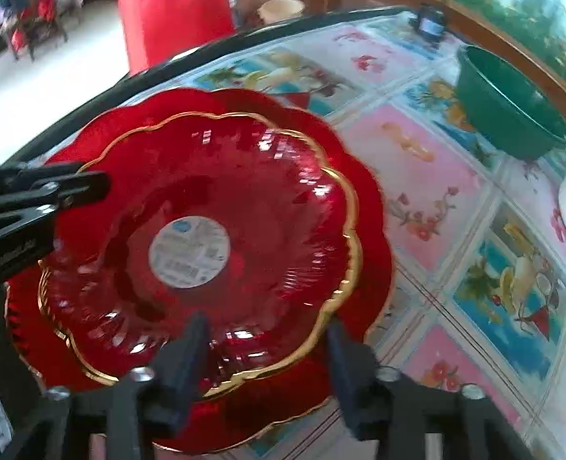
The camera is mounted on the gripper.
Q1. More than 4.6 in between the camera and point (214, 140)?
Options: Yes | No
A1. Yes

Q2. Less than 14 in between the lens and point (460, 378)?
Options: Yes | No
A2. Yes

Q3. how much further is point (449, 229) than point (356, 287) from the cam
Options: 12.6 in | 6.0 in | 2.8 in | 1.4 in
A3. 2.8 in

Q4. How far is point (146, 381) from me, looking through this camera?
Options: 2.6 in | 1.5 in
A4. 2.6 in

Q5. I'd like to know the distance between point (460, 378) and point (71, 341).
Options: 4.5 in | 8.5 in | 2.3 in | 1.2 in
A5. 8.5 in

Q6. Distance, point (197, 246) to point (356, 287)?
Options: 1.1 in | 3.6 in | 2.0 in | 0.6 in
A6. 3.6 in

